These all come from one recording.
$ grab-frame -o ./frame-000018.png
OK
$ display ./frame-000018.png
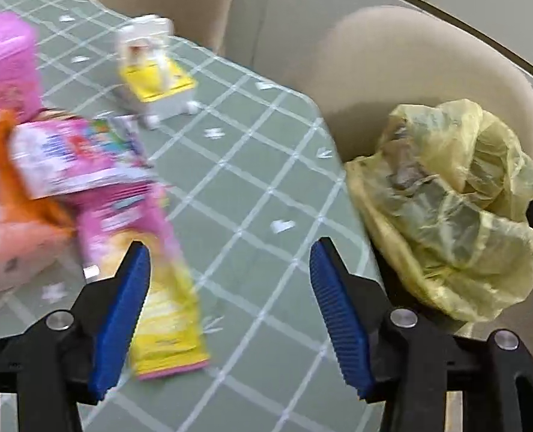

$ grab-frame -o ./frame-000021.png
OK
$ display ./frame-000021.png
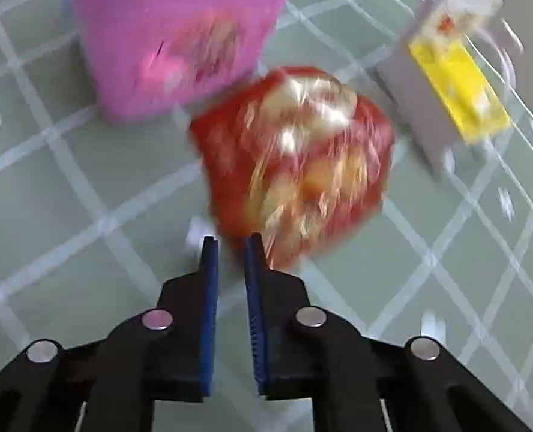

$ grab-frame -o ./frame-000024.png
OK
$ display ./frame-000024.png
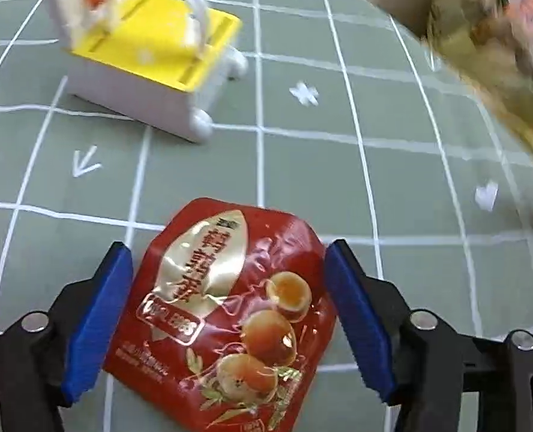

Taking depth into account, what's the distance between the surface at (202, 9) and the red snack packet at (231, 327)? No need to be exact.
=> 10 cm
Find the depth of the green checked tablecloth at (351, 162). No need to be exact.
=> 16 cm
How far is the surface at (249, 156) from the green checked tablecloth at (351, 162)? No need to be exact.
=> 4 cm
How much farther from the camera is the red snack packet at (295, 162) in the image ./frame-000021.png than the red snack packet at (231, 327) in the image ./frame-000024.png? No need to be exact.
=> 3 cm
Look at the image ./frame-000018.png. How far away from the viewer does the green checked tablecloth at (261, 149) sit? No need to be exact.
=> 33 cm
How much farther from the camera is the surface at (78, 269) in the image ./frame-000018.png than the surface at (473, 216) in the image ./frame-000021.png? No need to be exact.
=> 6 cm
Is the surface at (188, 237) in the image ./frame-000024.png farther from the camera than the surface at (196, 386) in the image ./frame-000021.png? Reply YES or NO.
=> YES
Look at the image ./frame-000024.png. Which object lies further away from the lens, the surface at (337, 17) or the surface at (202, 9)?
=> The surface at (337, 17)
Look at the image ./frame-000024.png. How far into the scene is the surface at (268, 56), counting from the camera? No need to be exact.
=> 17 cm
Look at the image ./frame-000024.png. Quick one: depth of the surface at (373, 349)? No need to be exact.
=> 8 cm
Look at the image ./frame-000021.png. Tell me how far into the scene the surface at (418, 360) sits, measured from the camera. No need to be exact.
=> 7 cm
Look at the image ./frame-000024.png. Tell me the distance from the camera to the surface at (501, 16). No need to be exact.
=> 20 cm
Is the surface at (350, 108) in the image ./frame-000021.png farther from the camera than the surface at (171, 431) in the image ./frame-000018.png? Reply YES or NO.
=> NO
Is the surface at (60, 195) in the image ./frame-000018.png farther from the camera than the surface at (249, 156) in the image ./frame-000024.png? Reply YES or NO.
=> YES
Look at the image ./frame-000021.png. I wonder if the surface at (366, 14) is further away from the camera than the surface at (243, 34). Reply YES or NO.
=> YES
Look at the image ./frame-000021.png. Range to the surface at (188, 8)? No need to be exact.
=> 9 cm
